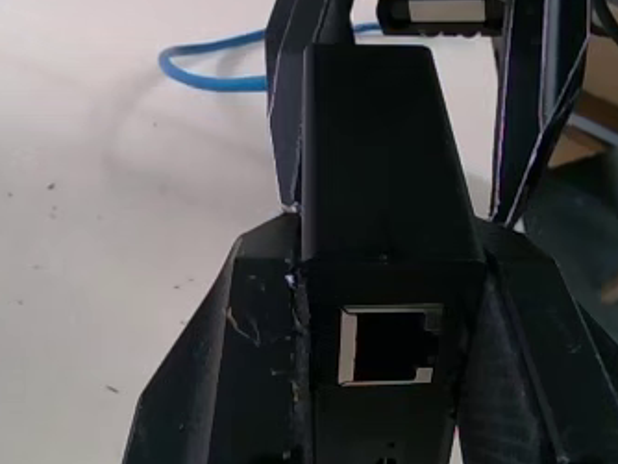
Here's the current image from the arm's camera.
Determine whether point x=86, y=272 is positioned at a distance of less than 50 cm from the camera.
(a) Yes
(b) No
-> (a) Yes
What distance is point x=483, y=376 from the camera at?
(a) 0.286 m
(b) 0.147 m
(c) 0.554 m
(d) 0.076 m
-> (d) 0.076 m
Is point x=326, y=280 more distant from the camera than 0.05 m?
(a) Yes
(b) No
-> (a) Yes
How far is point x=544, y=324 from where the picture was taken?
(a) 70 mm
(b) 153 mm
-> (a) 70 mm
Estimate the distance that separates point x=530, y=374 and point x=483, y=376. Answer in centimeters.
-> 1.1 cm
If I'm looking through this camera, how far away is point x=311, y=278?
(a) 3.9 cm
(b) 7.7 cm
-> (b) 7.7 cm
